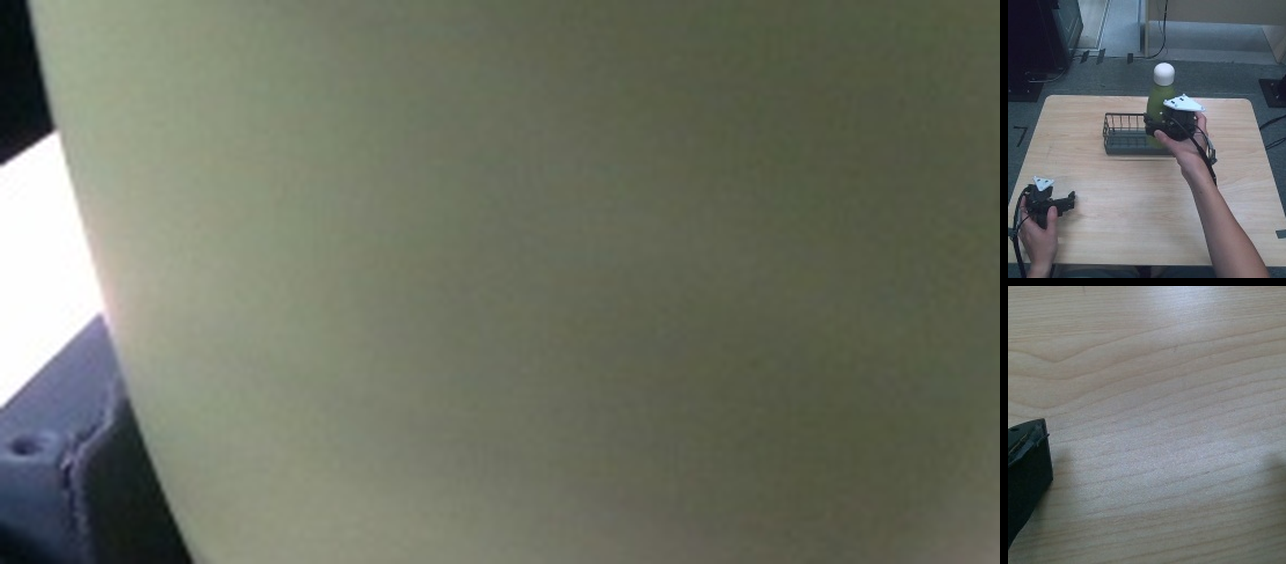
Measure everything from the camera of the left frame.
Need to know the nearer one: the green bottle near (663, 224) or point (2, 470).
the green bottle near (663, 224)
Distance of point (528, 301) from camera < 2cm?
no
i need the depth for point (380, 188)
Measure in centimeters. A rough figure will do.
about 5cm
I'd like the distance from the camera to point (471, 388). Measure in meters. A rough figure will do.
about 0.05m
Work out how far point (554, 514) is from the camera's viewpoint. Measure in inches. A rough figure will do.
about 2in
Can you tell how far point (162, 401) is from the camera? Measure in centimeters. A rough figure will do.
about 6cm
